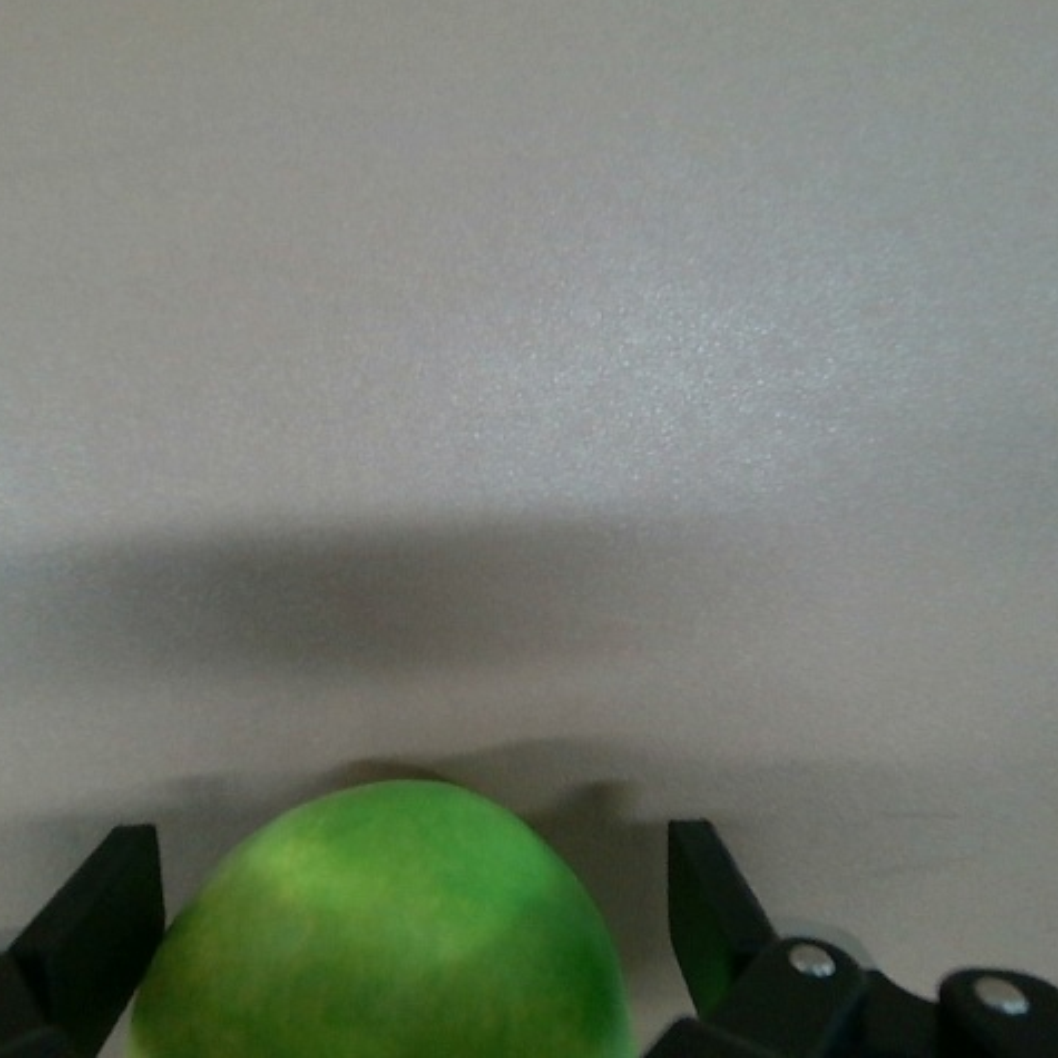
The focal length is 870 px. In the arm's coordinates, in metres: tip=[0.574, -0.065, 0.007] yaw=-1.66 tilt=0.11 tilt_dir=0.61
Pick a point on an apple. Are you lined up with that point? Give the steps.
Apple: pixel (390, 925)
Where the gripper would land: (416, 840)
Gap right in the image ≈ 0.002 m
Gap up in the image ≈ 0.003 m
Image right, in the arm's axes = (cos(yaw), sin(yaw)) = (cos(-1.66), sin(-1.66)) = (-0.089, -0.996)
Image up, in the arm's axes = (-sin(yaw), cos(yaw)) = (0.996, -0.089)
Move = gap right × image right + gap up × image up = 0.002 × (-0.089, -0.996) + 0.003 × (0.996, -0.089) = (0.003, -0.002) m
Goal = tip + move = (0.574, -0.065) + (0.003, -0.002) = (0.577, -0.067) m
Length of the move = √(0.003² + (-0.002)²) = 0.004 m
Lined up (within 0.02 m)? 0.004 < 0.02, so yes
